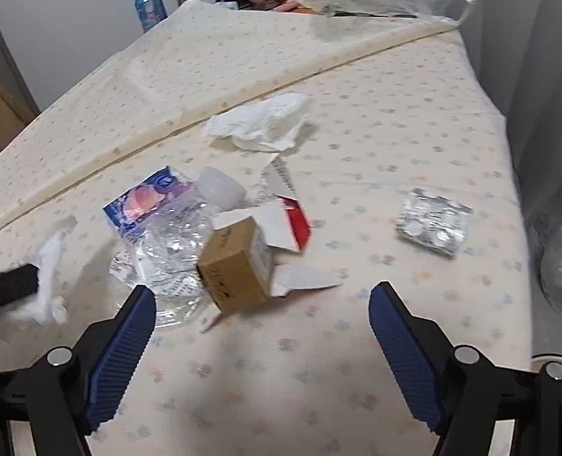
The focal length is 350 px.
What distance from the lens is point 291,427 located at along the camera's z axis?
0.502 feet

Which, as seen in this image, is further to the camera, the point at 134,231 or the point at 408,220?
the point at 134,231

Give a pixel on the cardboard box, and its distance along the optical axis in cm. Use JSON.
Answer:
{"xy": [238, 265], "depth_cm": 16.1}

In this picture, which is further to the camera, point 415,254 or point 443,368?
point 415,254

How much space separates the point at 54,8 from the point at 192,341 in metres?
1.593

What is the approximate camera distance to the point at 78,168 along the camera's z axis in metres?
0.315

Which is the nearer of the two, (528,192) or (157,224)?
(157,224)

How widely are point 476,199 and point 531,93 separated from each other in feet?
1.739

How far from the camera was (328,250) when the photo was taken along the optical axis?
22.1 centimetres

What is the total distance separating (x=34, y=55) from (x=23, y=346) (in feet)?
5.725

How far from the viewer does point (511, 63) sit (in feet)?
1.829

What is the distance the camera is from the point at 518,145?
60.5 centimetres

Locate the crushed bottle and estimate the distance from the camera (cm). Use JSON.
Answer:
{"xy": [170, 243], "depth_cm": 21.9}

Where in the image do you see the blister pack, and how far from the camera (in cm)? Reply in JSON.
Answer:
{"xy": [432, 223], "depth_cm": 19.2}

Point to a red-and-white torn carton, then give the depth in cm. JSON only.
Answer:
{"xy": [289, 223], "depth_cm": 20.9}

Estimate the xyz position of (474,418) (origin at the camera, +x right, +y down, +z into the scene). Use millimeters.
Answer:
(41, 41, 56)

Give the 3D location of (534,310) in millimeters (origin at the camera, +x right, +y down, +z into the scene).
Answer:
(771, 269, 827)

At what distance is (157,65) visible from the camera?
50.3 centimetres

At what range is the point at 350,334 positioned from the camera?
181mm

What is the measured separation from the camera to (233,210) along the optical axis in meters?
0.214

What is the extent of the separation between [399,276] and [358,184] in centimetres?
8.5
